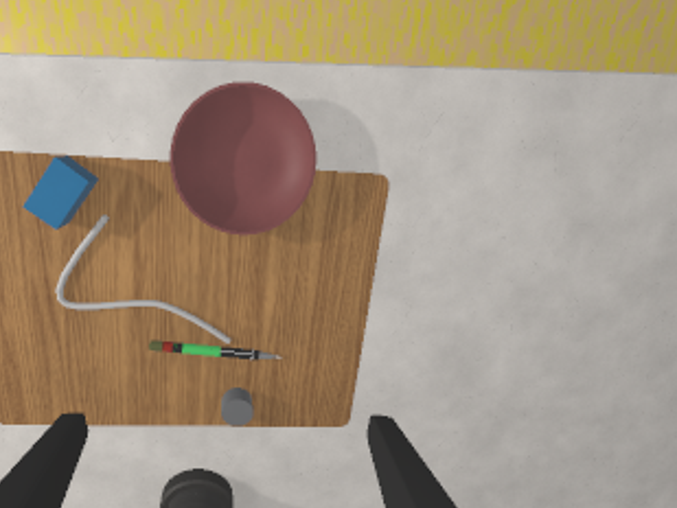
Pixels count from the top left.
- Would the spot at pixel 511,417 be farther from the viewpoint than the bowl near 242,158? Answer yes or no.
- Yes.
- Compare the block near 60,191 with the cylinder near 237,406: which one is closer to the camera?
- The block is closer.
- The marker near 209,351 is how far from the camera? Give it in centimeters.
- The depth is 40.9 centimeters.
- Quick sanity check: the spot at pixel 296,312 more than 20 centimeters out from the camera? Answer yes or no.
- Yes.
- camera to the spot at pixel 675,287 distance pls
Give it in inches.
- Its depth is about 21.9 inches.
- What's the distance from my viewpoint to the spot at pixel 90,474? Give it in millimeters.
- Close to 419 millimeters.
